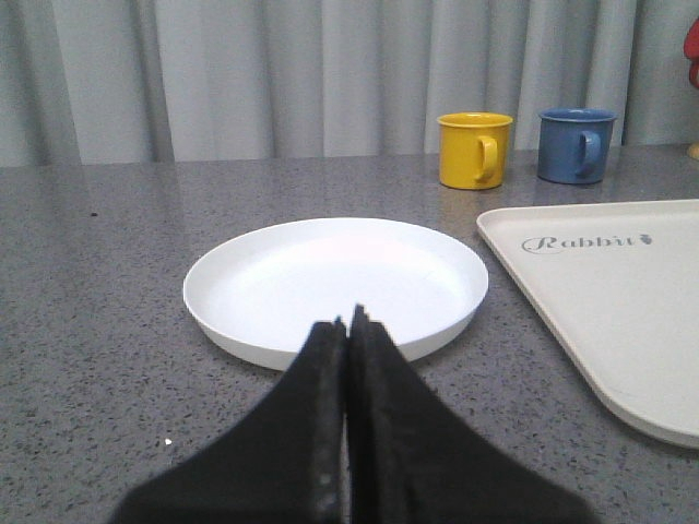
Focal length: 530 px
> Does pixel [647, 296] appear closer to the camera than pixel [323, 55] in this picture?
Yes
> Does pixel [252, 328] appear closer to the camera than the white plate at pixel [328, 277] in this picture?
Yes
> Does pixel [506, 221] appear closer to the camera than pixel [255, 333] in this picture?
No
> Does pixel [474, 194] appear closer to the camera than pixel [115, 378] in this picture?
No
